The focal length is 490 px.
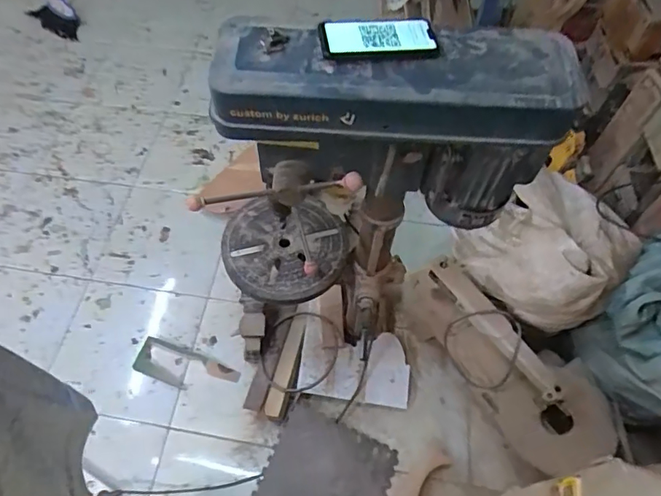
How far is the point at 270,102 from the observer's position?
64.6 centimetres

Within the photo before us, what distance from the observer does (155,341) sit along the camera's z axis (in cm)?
140.1

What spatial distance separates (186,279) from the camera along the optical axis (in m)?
1.513

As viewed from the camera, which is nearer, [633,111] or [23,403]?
[23,403]

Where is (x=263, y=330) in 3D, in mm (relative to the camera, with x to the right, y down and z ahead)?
(-184, 225, 1314)

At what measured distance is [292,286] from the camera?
1.029 meters

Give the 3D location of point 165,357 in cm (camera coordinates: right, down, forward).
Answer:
(-47.7, 31.7, 137.4)

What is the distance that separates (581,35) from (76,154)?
1.880 m

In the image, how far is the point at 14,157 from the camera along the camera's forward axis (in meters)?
1.645

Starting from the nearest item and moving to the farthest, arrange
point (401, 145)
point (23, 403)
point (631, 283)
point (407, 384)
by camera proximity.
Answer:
point (23, 403) < point (401, 145) < point (631, 283) < point (407, 384)

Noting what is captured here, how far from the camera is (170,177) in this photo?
1698 millimetres

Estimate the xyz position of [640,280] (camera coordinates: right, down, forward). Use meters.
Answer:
(0.709, 0.074, 1.184)

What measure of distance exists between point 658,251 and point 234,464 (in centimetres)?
115.7

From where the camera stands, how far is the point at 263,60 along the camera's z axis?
0.643 meters

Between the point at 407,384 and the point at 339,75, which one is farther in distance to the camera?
the point at 407,384

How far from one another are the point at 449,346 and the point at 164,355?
31.68 inches

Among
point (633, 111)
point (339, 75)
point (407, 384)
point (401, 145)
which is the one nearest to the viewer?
point (339, 75)

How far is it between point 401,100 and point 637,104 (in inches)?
49.36

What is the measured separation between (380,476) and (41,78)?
1.816 metres

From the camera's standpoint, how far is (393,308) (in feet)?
4.919

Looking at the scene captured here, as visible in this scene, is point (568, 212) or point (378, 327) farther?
point (378, 327)

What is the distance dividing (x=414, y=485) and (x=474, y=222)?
0.739m

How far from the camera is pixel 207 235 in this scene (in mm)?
1570
